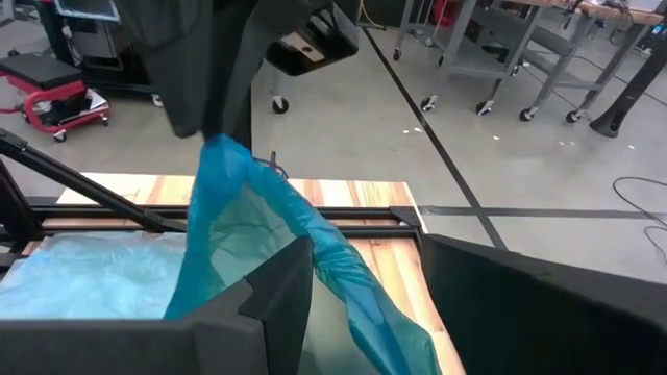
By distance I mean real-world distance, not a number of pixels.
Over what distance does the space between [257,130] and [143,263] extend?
1.864 meters

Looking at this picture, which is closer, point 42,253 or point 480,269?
point 480,269

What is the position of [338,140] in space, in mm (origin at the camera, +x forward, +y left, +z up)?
(2399, -23, 352)

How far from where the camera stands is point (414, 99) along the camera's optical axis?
10.145 ft

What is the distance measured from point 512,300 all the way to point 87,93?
2582 mm

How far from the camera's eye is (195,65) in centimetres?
13.1

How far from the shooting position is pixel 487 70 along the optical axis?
2902 millimetres

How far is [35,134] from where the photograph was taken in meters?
1.937

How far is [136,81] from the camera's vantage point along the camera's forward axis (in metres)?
2.314

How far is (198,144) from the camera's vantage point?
2.114m

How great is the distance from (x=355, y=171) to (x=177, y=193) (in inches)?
59.76

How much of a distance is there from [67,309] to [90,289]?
0.039 metres

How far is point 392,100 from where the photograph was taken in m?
3.002

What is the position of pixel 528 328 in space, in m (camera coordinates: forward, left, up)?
(0.066, -0.038, -0.028)

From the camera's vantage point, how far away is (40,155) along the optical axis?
1.625 feet

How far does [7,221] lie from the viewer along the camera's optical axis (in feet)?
1.815

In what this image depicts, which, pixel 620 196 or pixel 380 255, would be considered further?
pixel 620 196

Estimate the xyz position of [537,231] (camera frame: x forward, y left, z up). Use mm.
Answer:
(2023, -1221, -254)

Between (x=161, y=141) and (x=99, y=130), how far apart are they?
14.86 inches

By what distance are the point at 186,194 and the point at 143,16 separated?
2.152 ft

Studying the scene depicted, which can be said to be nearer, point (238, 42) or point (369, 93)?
point (238, 42)

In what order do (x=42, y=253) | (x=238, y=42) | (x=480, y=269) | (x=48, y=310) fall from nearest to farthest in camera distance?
1. (x=480, y=269)
2. (x=238, y=42)
3. (x=48, y=310)
4. (x=42, y=253)

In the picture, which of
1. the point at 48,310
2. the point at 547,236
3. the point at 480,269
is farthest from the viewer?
the point at 547,236
